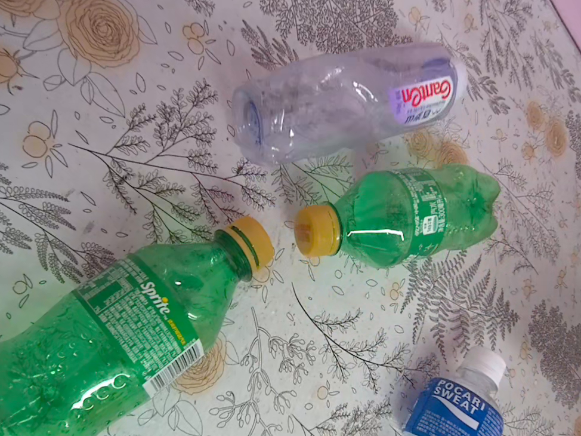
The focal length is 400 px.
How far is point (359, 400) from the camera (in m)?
0.31
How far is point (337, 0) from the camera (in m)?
0.30
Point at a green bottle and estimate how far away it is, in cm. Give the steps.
Location: (19, 408)
Edges: (67, 294), (138, 405)
Span in pixels = √((138 − 67)² + (405 − 294)²) = 132 px
Actual span ≈ 5.6 cm
Depth = focal length × actual span / span in pixels = 400 × 5.6 / 132 = 17.0 cm
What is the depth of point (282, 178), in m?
0.28
